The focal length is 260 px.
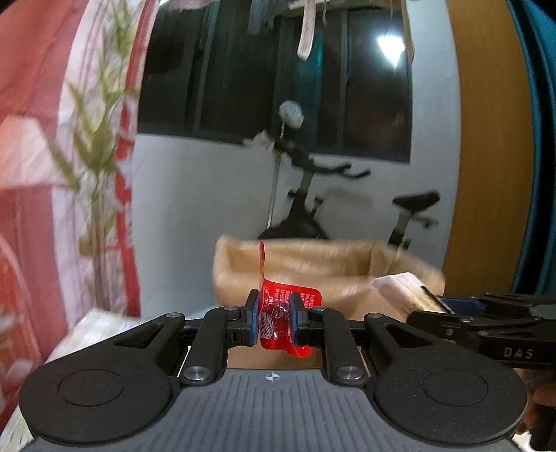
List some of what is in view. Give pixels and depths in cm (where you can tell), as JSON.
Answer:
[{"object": "exercise bike", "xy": [299, 203], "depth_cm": 144.8}, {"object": "brown cardboard box", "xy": [313, 268], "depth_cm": 45.6}, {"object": "cracker pack", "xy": [400, 289]}, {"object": "red snack packet", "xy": [278, 316], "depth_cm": 13.2}, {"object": "plant", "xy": [97, 156], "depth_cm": 52.4}]

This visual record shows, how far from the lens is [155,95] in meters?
1.138

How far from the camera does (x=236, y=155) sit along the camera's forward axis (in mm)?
1519

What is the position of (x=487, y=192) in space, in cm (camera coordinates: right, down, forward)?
(68.6, -13.8, 61.7)

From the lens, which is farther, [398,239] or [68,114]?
[398,239]

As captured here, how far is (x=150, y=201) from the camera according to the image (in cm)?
109.6

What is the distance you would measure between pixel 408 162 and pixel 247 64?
4.247 feet

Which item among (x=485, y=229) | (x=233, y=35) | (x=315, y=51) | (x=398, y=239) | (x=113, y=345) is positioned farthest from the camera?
(x=315, y=51)

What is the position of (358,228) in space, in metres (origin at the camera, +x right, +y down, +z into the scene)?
(0.517, -0.037, 1.531)

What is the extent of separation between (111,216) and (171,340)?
0.704 metres

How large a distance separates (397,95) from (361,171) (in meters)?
0.586

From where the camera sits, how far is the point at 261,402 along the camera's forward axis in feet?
0.164

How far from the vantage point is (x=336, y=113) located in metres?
1.671

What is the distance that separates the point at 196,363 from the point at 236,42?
6.566 feet

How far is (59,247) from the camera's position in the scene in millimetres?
410

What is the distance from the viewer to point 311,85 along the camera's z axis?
1793mm

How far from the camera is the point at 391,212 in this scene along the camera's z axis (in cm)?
139.3

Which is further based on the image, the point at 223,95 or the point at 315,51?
the point at 315,51
